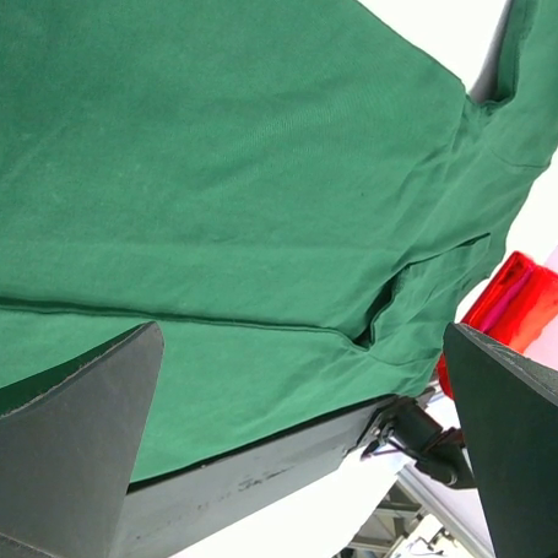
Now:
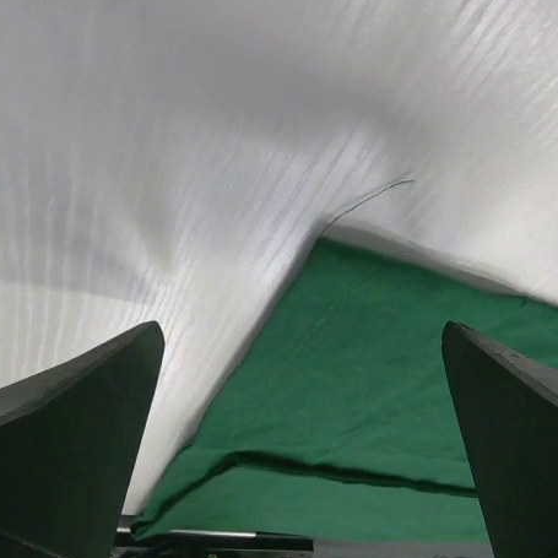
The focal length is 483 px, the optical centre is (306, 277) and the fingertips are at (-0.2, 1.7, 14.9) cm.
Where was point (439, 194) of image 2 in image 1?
out of view
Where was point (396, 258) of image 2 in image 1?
out of view
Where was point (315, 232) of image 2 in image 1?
out of view
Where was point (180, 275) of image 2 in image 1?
out of view
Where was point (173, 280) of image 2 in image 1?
out of view
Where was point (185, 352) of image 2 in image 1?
out of view
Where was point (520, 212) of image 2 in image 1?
out of view
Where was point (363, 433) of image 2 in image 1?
[20, 189]
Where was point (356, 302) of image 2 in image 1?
out of view
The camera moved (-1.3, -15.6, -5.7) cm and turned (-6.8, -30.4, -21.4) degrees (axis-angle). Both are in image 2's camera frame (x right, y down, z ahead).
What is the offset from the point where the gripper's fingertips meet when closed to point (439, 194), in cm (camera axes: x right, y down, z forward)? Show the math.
Match in image 1: out of view, so can't triangulate
Depth by eye ≈ 13.0 cm
Right of the camera = (x - centre x) · depth / focal length = (439 - 306) · 13.0 / 483 = 3.6 cm
Down from the camera = (y - centre y) · depth / focal length = (194 - 277) · 13.0 / 483 = -2.2 cm
From the fingertips = (right, down, depth) - fingertips = (3.6, -2.2, 13.0) - (-0.2, 1.7, 14.9) = (3.8, -3.9, -1.9) cm
Between the fingers? no
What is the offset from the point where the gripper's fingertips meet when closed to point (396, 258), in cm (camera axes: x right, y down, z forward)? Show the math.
Match in image 1: out of view, so can't triangulate
Depth by eye ≈ 15.0 cm
Right of the camera = (x - centre x) · depth / focal length = (396 - 306) · 15.0 / 483 = 2.8 cm
Down from the camera = (y - centre y) · depth / focal length = (258 - 277) · 15.0 / 483 = -0.6 cm
From the fingertips = (right, down, depth) - fingertips = (2.8, -0.6, 15.0) - (-0.2, 1.7, 14.9) = (3.0, -2.3, 0.1) cm
Between the fingers? no
